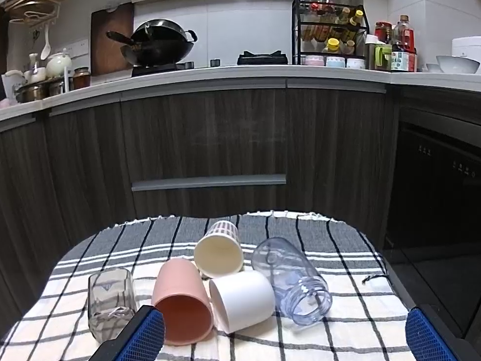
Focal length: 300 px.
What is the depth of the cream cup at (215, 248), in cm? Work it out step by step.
Actual size ≈ 7.1 cm
Endpoints: (193, 254), (239, 243)
Apparent size = √((239 - 193)² + (254 - 243)²) = 47 px
Depth = focal length × actual size / apparent size = 300 × 7.1 / 47 = 45.3 cm
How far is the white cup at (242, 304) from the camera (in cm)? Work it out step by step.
Actual size ≈ 6.6 cm
Endpoints: (234, 272), (248, 327)
Apparent size = √((248 - 234)² + (327 - 272)²) = 57 px
Depth = focal length × actual size / apparent size = 300 × 6.6 / 57 = 34.7 cm
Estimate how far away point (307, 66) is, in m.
0.89
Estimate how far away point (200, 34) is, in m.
1.28
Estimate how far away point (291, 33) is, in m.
1.32
